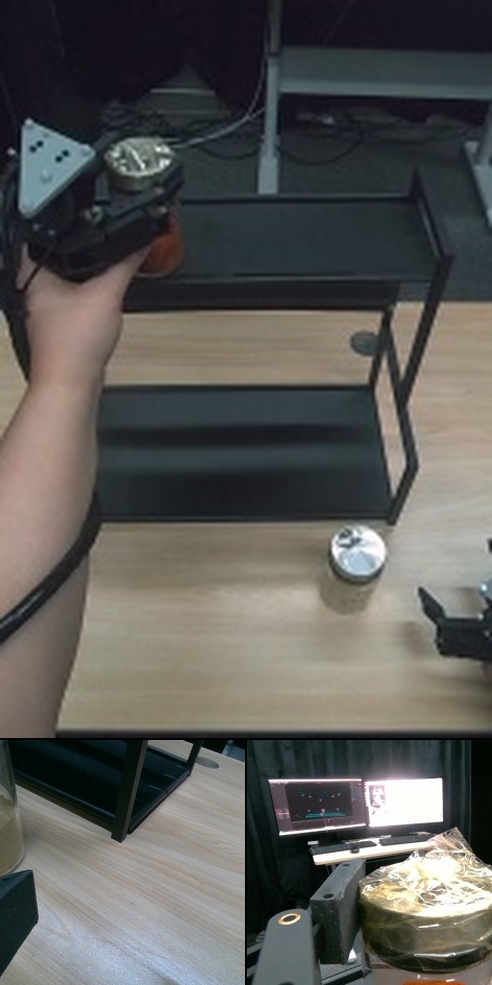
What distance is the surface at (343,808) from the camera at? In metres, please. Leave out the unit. 1.94
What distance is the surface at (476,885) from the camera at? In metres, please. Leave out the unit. 0.08
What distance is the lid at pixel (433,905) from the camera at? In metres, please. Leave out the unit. 0.07
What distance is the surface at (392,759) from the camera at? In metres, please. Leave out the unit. 2.08
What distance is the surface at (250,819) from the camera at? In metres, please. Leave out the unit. 1.93
